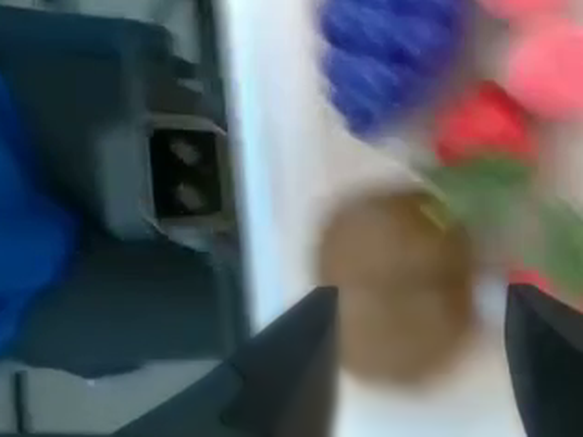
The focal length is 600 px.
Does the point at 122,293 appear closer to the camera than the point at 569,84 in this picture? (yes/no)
No
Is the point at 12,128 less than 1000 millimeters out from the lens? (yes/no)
Yes
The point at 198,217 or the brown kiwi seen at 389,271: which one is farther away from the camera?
The point at 198,217
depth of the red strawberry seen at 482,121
176 millimeters
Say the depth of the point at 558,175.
187 millimeters
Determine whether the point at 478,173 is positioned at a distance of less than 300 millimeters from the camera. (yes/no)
Yes
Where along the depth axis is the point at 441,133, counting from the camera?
187 millimeters
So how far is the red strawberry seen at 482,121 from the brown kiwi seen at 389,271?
53 millimeters
